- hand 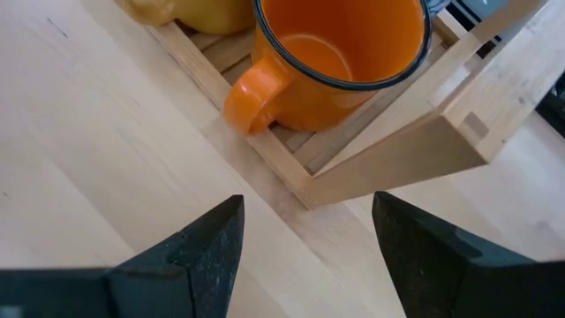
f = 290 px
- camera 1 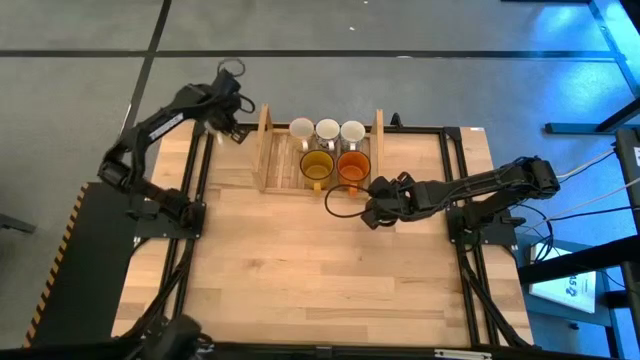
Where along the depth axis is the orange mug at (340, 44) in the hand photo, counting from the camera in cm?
24.9 centimetres

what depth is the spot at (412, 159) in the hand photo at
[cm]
10.0 centimetres

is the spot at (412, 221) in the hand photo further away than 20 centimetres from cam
nope

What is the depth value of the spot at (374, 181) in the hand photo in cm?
13.3 centimetres

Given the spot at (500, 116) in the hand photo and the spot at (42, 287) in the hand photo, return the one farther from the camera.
the spot at (500, 116) in the hand photo

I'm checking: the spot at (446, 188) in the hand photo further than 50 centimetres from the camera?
nope

